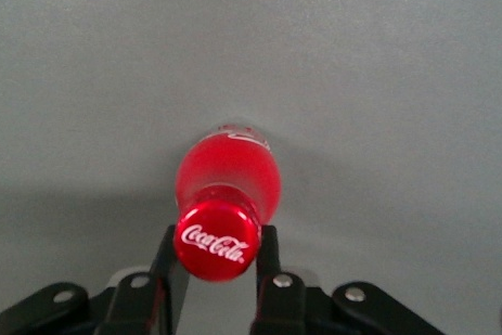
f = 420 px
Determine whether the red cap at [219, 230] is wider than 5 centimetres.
No
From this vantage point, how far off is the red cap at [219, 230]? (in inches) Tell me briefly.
In this image, the depth of the red cap at [219, 230] is roughly 4.7 inches.
